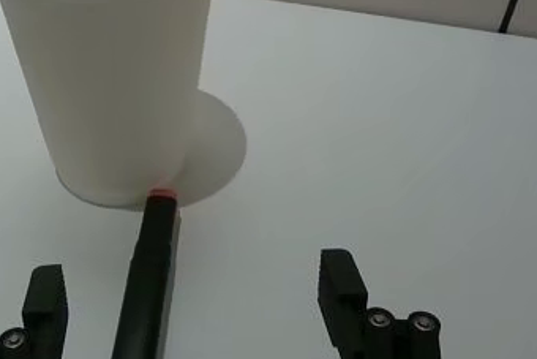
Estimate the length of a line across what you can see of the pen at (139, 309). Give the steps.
True size ≈ 1.6 cm
Opposite edges: (123, 306), (167, 315)
Size in the image = √((167 − 123)² + (315 − 306)²) = 45 px
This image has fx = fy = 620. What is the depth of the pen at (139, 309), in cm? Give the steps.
Distance = focal length × true size ÷ size in the image = 620 × 1.6 ÷ 45 = 22.0 cm
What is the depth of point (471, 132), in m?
0.313
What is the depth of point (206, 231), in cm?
26.4
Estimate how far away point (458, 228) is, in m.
0.266
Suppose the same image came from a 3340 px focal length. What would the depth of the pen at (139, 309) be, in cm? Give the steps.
Distance = focal length × true size ÷ size in the image = 3340 × 1.6 ÷ 45 = 118.8 cm
